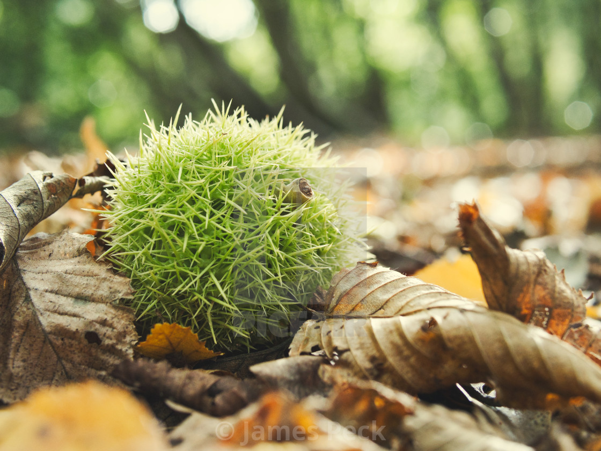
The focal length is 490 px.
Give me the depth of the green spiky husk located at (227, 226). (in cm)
approx. 11.6 cm
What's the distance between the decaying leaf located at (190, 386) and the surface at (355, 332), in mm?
approx. 38 mm
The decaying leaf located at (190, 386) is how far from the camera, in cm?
approx. 10.1 cm
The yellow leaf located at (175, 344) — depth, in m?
approx. 0.114 m
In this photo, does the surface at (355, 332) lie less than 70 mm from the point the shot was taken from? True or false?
false
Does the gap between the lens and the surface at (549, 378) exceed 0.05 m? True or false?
true
